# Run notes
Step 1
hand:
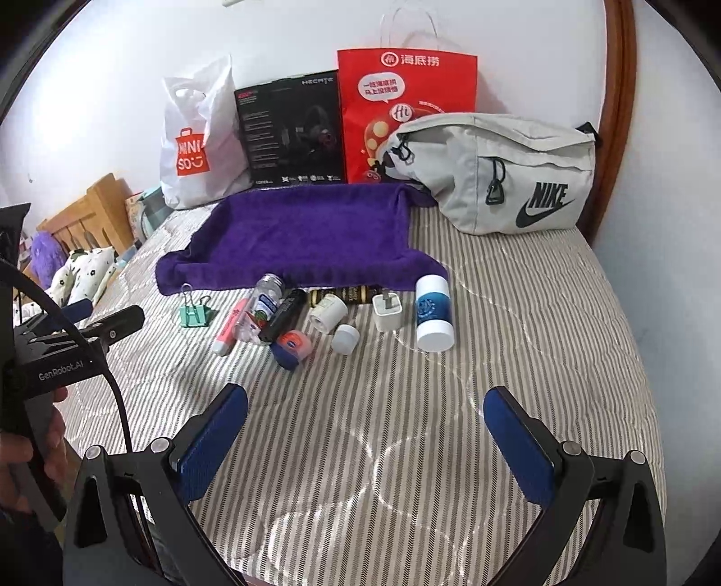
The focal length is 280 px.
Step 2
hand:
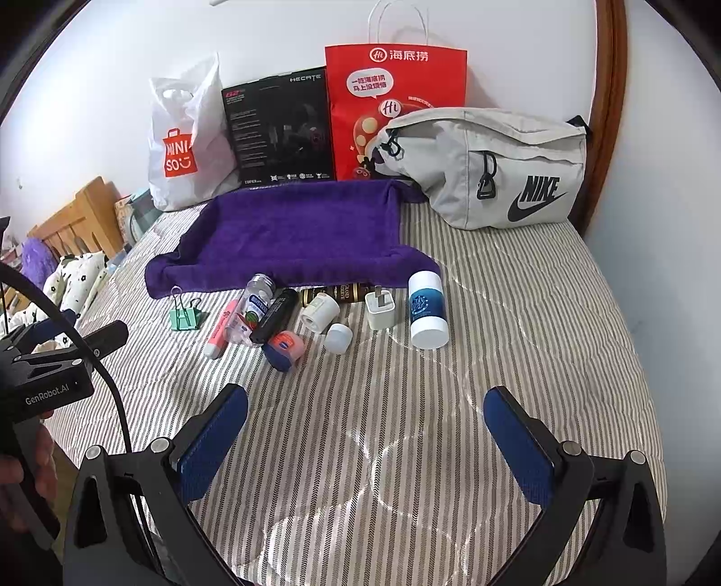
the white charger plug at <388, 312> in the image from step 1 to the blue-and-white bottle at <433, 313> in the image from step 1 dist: 4.4 cm.
